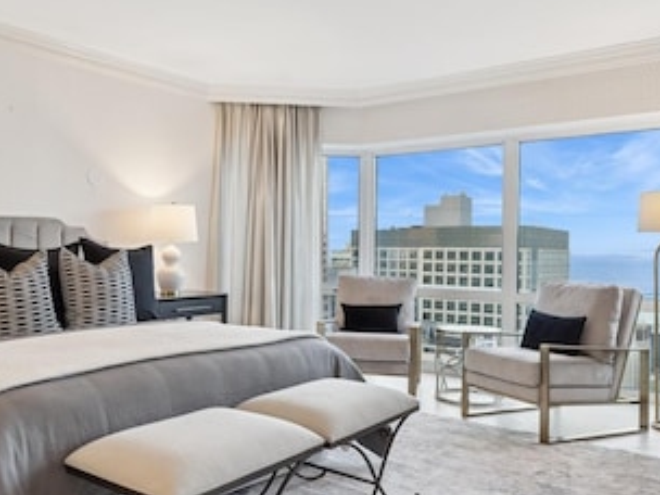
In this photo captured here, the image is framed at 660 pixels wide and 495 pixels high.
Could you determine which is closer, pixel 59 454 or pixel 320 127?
pixel 59 454

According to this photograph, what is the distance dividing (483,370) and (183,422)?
2.78 metres

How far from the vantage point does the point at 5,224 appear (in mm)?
4123

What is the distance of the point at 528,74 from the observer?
17.7 ft

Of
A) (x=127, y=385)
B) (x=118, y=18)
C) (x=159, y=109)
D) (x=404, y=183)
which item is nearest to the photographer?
(x=127, y=385)

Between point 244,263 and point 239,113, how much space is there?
4.42ft

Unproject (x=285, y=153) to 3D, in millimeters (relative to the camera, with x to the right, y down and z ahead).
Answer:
(-426, -845, 6013)

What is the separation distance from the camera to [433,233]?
6.34 meters

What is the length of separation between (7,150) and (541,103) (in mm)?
4002

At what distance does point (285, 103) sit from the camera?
602cm

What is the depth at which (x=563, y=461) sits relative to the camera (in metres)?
3.76

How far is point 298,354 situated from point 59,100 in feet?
9.08

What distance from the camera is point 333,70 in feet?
17.9

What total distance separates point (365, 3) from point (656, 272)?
9.13 ft

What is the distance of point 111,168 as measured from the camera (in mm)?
5057

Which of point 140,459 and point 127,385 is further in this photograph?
point 127,385

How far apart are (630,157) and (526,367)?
2226 mm

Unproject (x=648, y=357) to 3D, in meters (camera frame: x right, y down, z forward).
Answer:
(2.03, 0.72, 4.55)

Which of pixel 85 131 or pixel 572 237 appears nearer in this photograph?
pixel 85 131

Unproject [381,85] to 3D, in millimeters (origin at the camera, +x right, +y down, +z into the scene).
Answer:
(416, -1409, 5953)

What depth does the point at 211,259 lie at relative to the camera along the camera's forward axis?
588cm

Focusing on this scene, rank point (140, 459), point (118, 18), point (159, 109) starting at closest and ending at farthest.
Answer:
1. point (140, 459)
2. point (118, 18)
3. point (159, 109)

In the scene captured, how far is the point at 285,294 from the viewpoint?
596 cm
